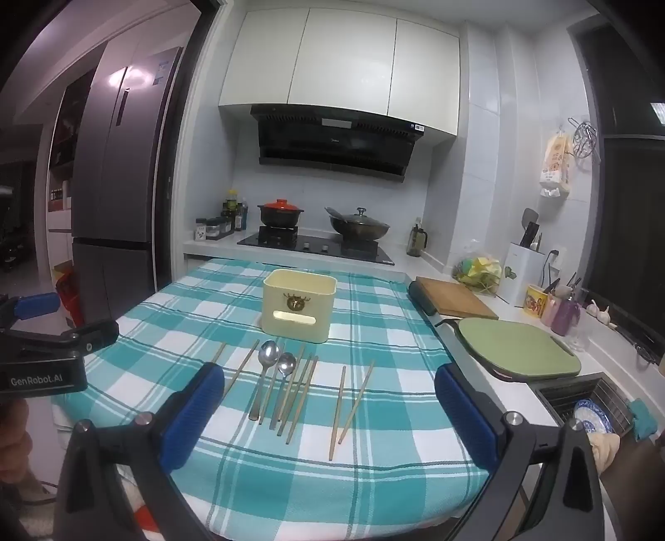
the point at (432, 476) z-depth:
26.3 cm
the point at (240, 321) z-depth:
61.2 cm
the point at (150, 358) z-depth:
40.5 cm
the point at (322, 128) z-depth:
118.4 cm
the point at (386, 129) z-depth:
107.5 cm
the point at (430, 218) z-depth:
138.0 cm
